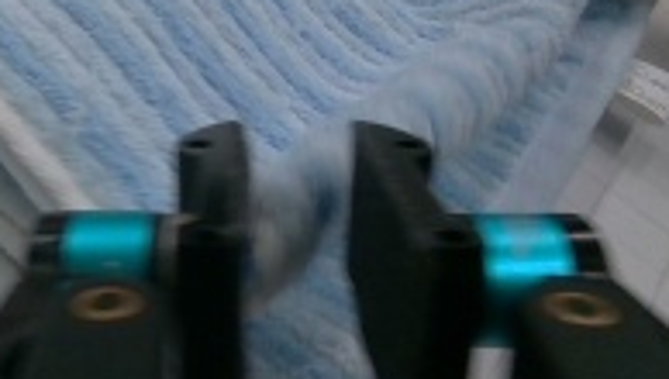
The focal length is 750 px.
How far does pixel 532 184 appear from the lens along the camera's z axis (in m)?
0.210

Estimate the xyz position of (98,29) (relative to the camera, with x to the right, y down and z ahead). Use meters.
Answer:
(-0.050, -0.034, 0.153)

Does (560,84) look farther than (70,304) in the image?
Yes

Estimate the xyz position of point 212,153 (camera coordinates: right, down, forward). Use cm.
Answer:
(-1.5, -0.4, 9.0)

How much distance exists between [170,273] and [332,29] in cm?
14.4

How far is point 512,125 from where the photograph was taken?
0.217m

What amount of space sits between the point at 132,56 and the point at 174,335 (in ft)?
0.316

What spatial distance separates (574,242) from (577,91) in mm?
166

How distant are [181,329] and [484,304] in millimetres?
31

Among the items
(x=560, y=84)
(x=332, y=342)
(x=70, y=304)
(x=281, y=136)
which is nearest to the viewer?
(x=70, y=304)

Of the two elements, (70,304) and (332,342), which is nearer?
(70,304)

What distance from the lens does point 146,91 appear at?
15.5 cm

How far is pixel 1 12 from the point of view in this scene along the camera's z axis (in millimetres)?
137

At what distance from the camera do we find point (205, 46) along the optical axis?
0.570 feet

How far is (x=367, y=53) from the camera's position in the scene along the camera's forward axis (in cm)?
21.1

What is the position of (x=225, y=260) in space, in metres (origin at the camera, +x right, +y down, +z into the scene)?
(-0.011, 0.007, 0.075)

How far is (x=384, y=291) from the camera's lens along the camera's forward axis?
0.088 meters

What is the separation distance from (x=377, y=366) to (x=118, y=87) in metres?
0.086

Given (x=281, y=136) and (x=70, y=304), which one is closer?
(x=70, y=304)

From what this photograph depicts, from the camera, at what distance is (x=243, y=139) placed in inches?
3.73

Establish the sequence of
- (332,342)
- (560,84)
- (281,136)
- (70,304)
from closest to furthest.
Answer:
(70,304) < (332,342) < (281,136) < (560,84)

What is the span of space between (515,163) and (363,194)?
12.2 cm

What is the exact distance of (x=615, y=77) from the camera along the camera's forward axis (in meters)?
0.251
